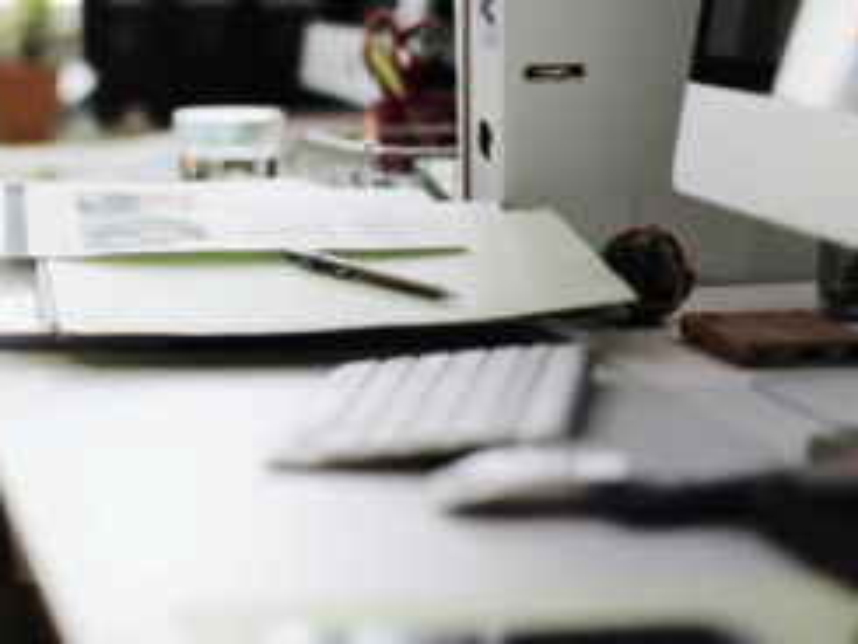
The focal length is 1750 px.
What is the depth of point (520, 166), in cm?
110.5
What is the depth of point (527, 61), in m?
1.094
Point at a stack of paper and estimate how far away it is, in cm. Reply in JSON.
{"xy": [246, 264], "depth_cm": 95.5}
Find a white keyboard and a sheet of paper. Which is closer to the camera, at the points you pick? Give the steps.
White keyboard: pixel (439, 404), depth ≈ 73.7 cm
Sheet of paper: pixel (330, 302), depth ≈ 88.4 cm
Compare the depths: 73.7 < 88.4
Closer to the camera: white keyboard
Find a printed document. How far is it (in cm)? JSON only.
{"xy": [190, 218], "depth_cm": 103.3}
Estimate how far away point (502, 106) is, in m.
1.100
